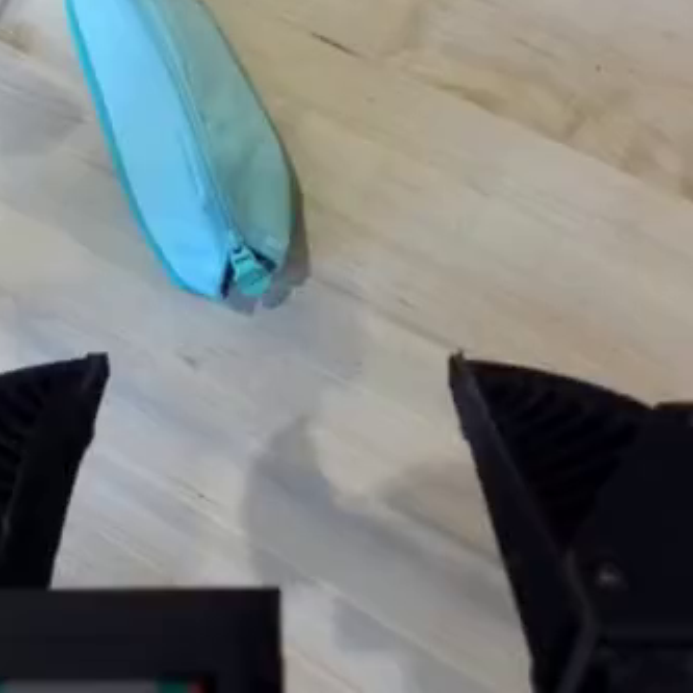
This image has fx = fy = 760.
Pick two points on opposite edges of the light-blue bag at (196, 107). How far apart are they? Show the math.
True span ≈ 8.8 cm
Endpoints: (110, 147), (248, 83)
Apparent span = sqrt((248 - 110)^2 + (147 - 83)^2) = 152 px
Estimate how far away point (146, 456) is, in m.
0.437
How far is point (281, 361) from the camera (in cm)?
43.6
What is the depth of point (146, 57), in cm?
40.3
